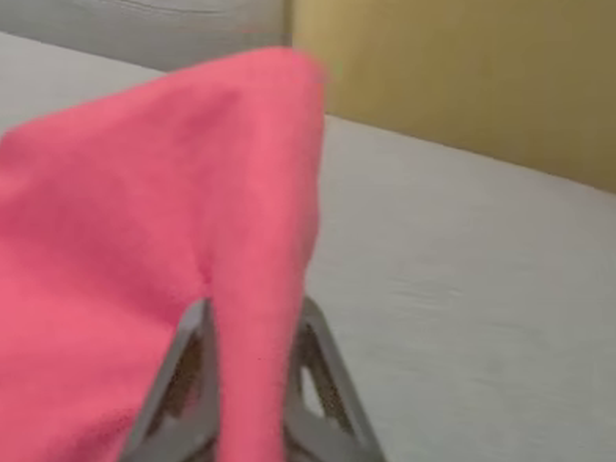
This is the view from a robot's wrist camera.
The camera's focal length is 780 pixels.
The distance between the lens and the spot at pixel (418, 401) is 24.2 cm.
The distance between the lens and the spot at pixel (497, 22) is 44.2 cm.
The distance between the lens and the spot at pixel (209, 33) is 50.9 cm.
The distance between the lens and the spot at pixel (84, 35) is 48.6 cm.
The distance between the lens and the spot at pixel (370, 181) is 34.1 cm.
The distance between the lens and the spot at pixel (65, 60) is 35.7 cm.
